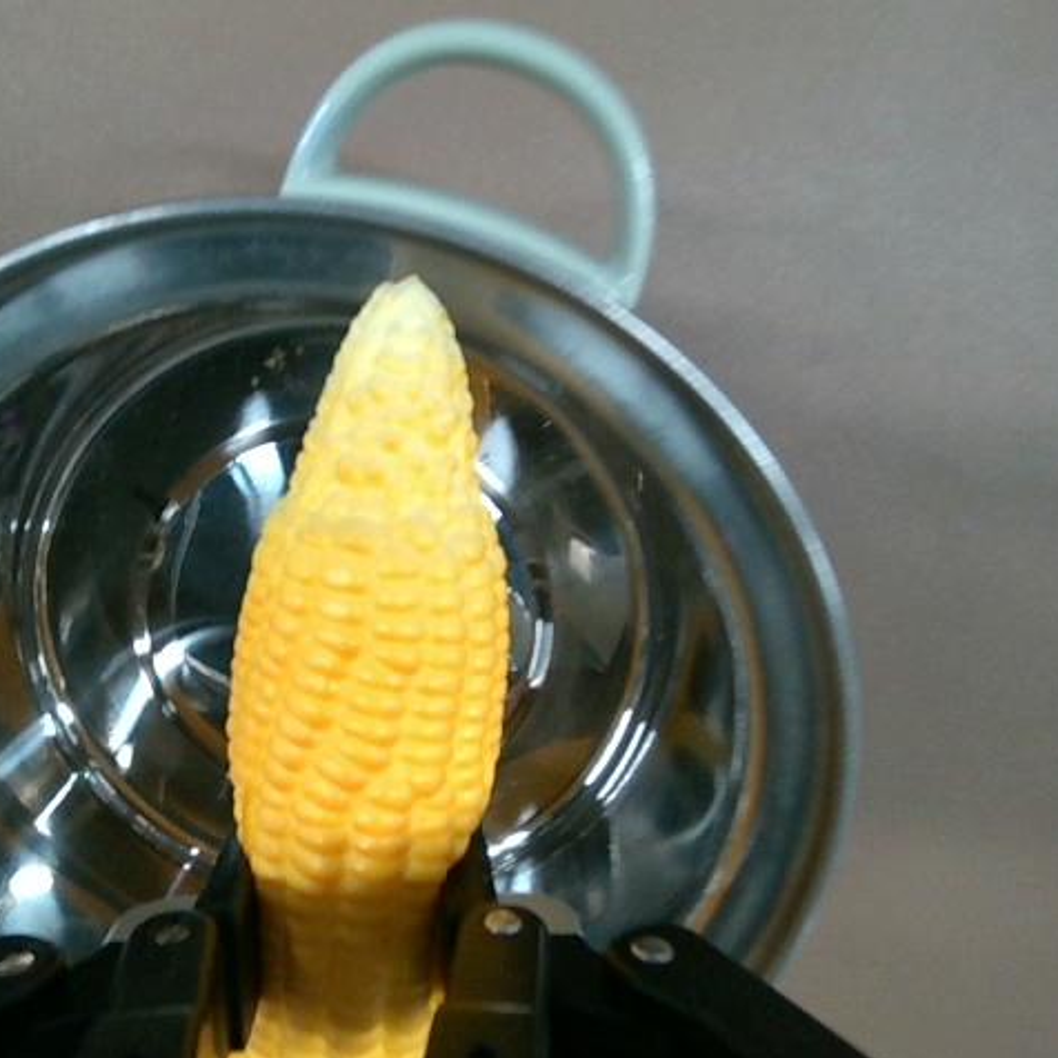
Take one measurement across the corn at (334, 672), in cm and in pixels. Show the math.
Physical span ≈ 4.2 cm
Edges: (233, 663), (503, 689)
Span in pixels = sqrt((503 - 233)^2 + (689 - 663)^2) = 271 px
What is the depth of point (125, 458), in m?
0.26
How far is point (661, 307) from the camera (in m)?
0.28
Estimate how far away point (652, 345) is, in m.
0.16
